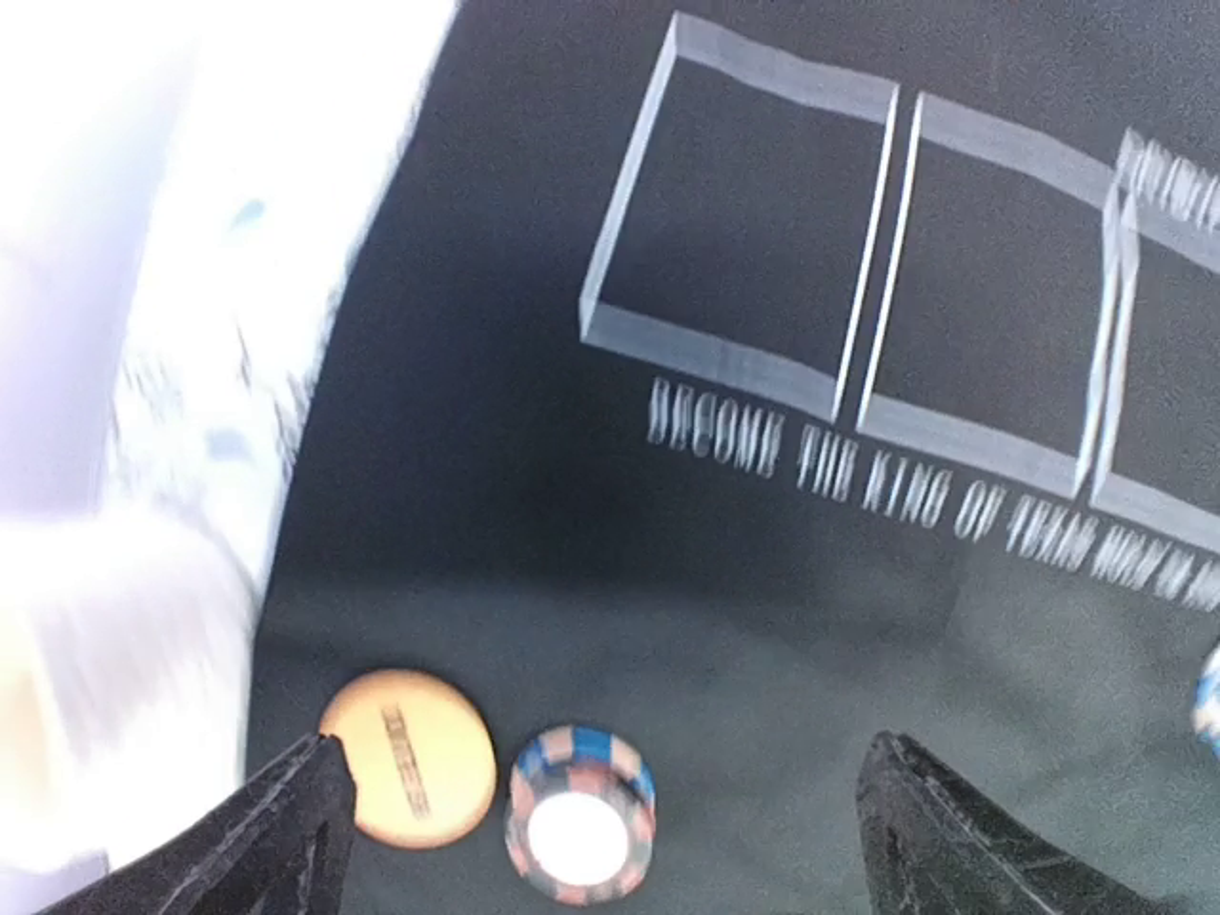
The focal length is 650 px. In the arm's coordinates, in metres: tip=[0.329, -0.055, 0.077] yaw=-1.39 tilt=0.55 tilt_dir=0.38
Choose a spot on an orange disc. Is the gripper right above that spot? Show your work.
Orange disc: pixel (416, 742)
Where the gripper would land: (639, 672)
Error right in the picture: about -0.061 m
Error up in the picture: about -0.022 m
Picture right, in the arm's axes = (cos(yaw), sin(yaw)) = (cos(-1.39), sin(-1.39)) = (0.180, -0.984)
Picture up, in the arm's axes = (-sin(yaw), cos(yaw)) = (0.984, 0.180)
Move = error right * picture right + error up * picture up = -0.061 * (0.180, -0.984) + (-0.022) * (0.984, 0.180) = (-0.033, 0.056) m
Goal = tip + move = (0.329, -0.055) + (-0.033, 0.056) = (0.296, 0.001) m
Length of the move = sqrt((-0.033)^2 + 0.056^2) = 0.065 m
Lined up (within 0.02 m)? 0.065 >= 0.02, so no
